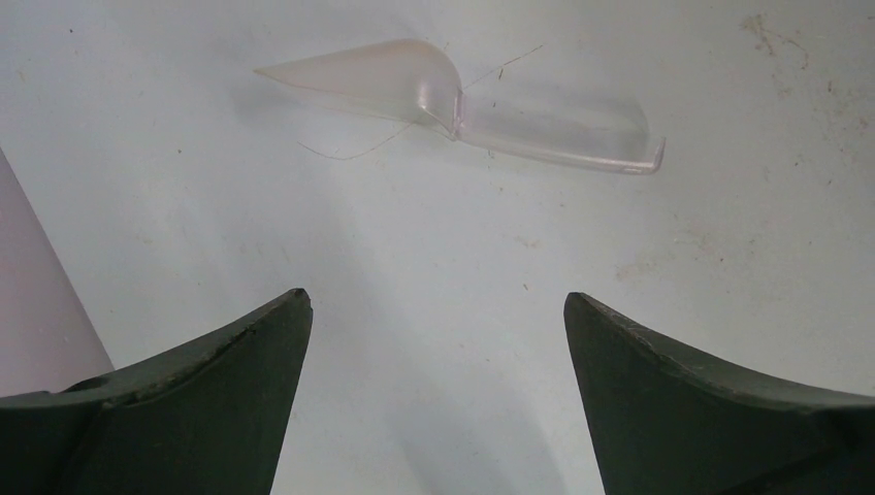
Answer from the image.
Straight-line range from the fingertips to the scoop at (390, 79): 18.2 centimeters.
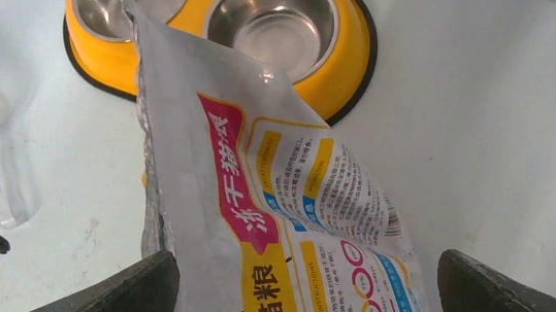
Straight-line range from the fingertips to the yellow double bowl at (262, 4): 41.3 centimeters.
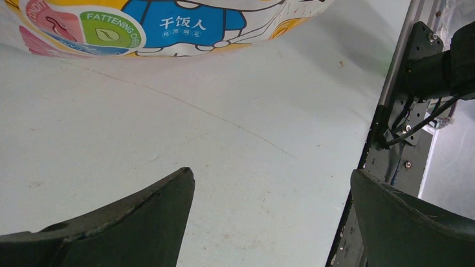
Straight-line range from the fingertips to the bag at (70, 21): 13.0 centimeters.
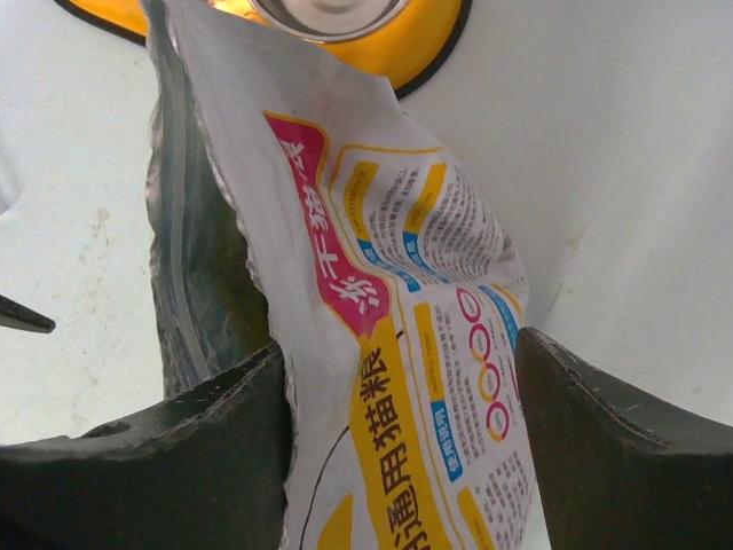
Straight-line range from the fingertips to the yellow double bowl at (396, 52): 28.1 centimeters.
